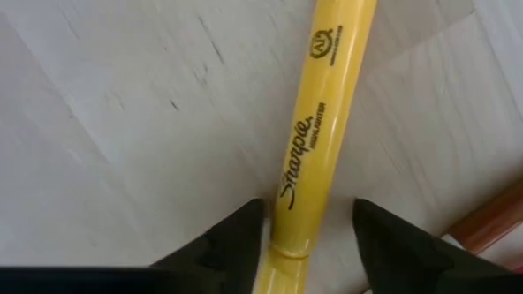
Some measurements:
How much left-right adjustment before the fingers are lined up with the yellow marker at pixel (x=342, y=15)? 0.6 centimeters right, roughly.
